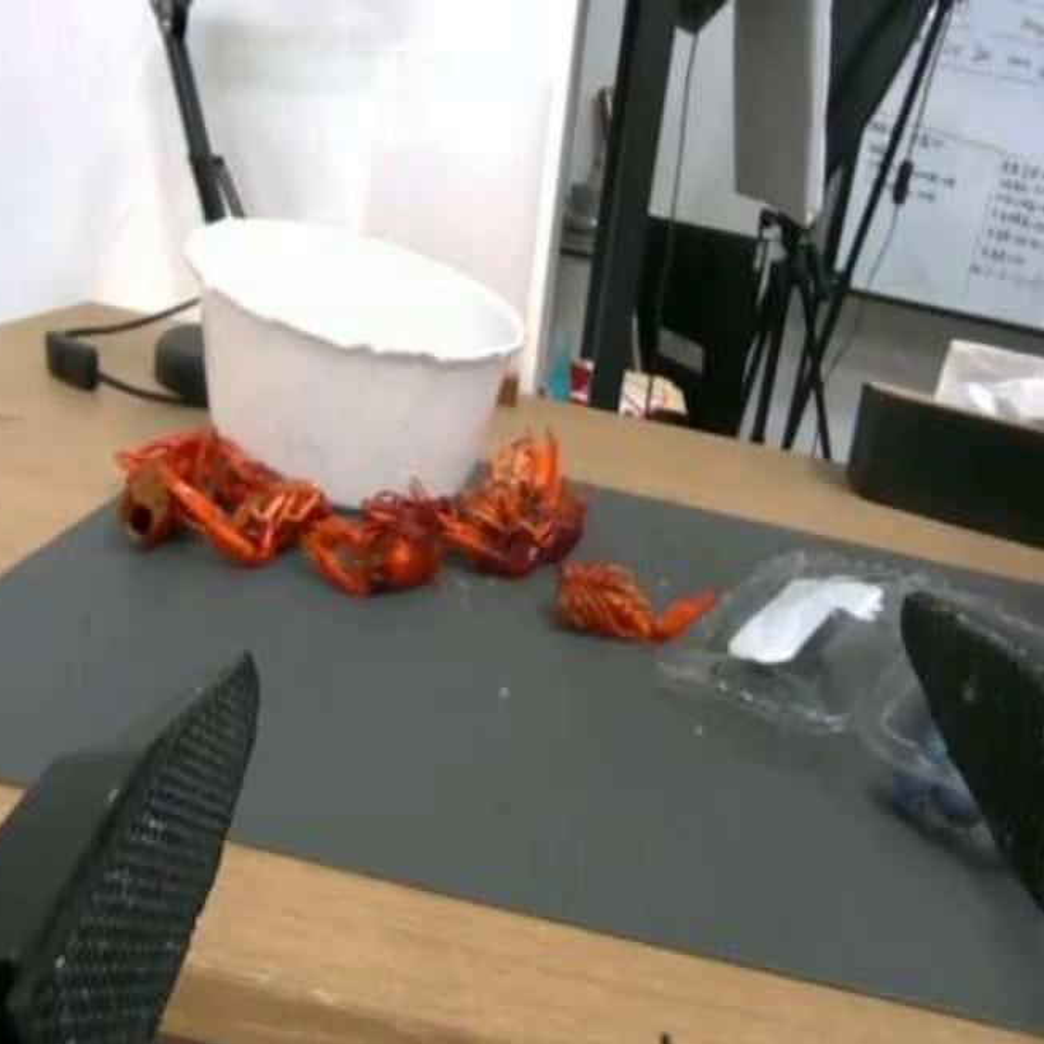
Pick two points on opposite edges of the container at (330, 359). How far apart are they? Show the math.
Real size ~ 17.9 cm
Endpoints: (202, 309), (486, 421)
Apparent size = sqrt((486 - 202)**2 + (421 - 309)**2) = 305 px
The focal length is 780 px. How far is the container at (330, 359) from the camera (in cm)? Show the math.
Distance = focal length * real size / apparent size = 780 * 17.9 / 305 = 45.8 cm
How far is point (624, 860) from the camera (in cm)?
28.7
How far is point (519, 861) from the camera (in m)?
0.279
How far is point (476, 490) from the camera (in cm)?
48.8
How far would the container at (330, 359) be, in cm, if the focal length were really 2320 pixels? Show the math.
Distance = focal length * real size / apparent size = 2320 * 17.9 / 305 = 136.2 cm
